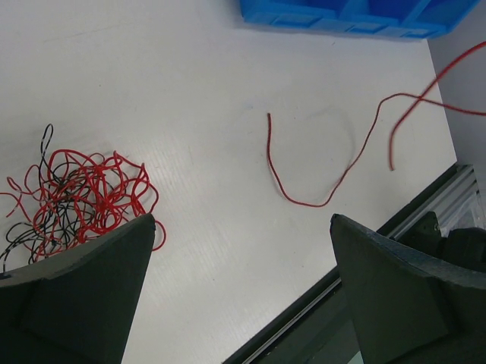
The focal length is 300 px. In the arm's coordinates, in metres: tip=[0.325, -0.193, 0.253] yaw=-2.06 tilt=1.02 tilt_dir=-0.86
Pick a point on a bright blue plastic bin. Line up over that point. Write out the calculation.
Bright blue plastic bin: at (289, 13)
Where the gripper would land: (142, 206)
Error right in the picture ≈ 0.171 m
Error up in the picture ≈ 0.253 m
Picture right, in the arm's axes = (cos(yaw), sin(yaw)) = (cos(-2.06), sin(-2.06)) = (-0.470, -0.883)
Picture up, in the arm's axes = (-sin(yaw), cos(yaw)) = (0.883, -0.470)
Move = error right × picture right + error up × picture up = 0.171 × (-0.470, -0.883) + 0.253 × (0.883, -0.470) = (0.143, -0.270) m
Goal = tip + move = (0.325, -0.193) + (0.143, -0.270) = (0.468, -0.463) m
Length of the move = √(0.143² + (-0.270)²) = 0.306 m
Lined up already (within 0.02 m)? 0.306 ≥ 0.02, so no
